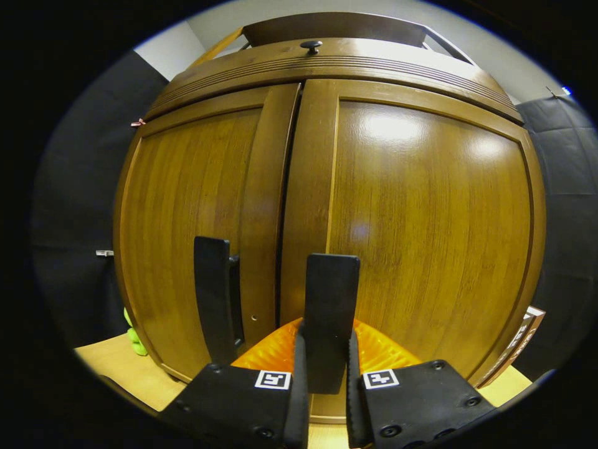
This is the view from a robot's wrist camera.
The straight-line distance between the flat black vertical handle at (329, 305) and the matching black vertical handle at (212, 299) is 83 millimeters.
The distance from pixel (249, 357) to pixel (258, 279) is 77 millimeters.
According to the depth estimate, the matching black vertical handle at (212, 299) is 125 millimeters from the camera.
